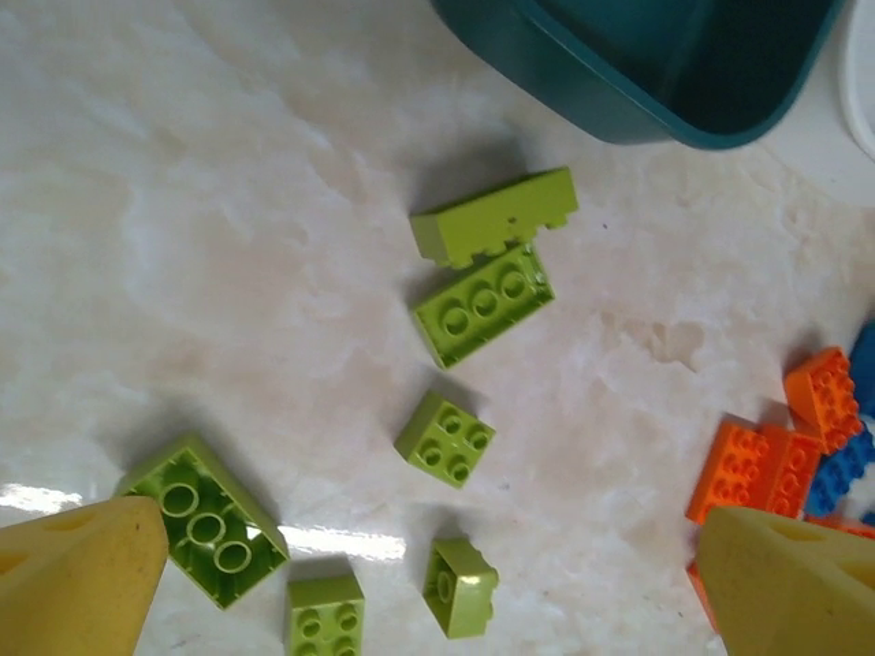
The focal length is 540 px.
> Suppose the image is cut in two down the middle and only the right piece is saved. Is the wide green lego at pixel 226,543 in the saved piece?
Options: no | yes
no
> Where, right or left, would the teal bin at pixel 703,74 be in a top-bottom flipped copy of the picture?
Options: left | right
right
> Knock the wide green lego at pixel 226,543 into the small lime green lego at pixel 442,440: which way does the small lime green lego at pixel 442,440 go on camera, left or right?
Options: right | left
right
